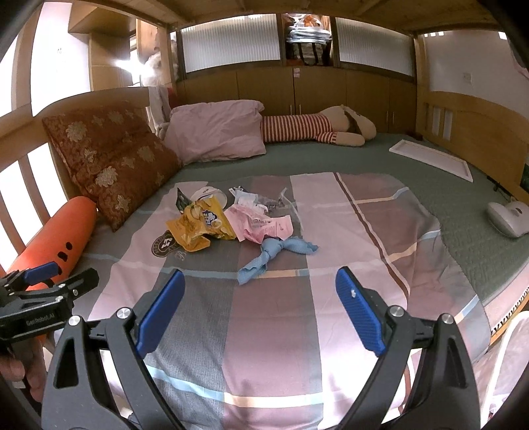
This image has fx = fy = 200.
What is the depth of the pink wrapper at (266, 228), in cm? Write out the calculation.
Physical span ≈ 12.9 cm
Opposite edges: (228, 220), (292, 234)
Apparent span = √((292 - 228)² + (234 - 220)²) = 66 px
Distance from the camera = focal length × physical span / apparent span = 200 × 12.9 / 66 = 39.1 cm
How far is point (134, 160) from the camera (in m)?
0.544
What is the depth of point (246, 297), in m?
0.292
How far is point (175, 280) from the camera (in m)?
0.097
